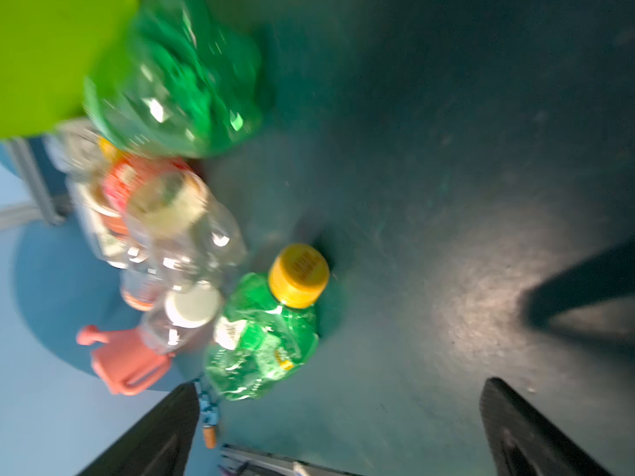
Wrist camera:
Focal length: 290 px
Prompt: On which side of the white label at pixel column 227, row 330, right or left as the camera sees it, should a brace go so it doesn't tip when the gripper pulls it sideways?
[A] left
[B] right
Response: B

Prompt: Of the gripper's right or left sides in the wrist camera view, which one has the white label at pixel column 227, row 330?
[A] left
[B] right
Response: A

